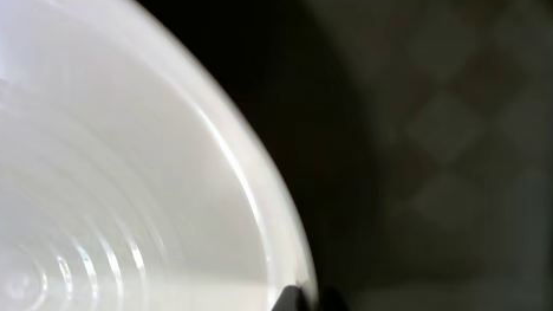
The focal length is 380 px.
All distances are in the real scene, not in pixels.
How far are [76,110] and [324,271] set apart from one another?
0.278 feet

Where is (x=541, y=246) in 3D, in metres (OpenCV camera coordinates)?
(0.062, 0.021, 0.084)

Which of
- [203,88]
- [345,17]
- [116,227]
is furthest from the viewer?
[116,227]

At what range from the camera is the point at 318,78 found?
0.287 ft

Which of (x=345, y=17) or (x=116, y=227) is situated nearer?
(x=345, y=17)

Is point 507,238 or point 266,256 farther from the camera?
point 266,256

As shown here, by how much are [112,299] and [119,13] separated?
0.094 metres

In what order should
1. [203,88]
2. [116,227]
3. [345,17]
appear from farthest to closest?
[116,227]
[203,88]
[345,17]

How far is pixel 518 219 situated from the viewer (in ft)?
0.275

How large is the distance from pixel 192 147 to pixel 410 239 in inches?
2.54

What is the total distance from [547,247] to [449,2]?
0.061 m

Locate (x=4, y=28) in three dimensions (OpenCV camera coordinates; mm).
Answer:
(-74, -35, 113)

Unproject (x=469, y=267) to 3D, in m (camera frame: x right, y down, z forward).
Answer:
(0.048, 0.028, 0.091)

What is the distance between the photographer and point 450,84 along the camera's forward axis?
79 millimetres

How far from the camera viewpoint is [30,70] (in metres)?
0.115

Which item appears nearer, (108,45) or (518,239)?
(518,239)

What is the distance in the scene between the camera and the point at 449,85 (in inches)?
3.12

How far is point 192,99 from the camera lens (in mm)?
107

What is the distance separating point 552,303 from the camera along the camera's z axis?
0.088 meters

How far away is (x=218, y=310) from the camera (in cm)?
12.6

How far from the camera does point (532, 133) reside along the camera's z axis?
0.253 ft

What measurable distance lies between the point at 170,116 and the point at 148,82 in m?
0.011
